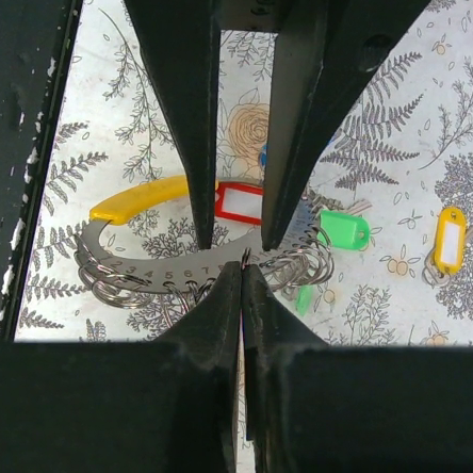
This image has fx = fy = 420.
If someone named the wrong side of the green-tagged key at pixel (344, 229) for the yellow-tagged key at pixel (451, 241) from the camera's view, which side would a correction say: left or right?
right
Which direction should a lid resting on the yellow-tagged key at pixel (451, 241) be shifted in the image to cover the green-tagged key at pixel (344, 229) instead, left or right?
left
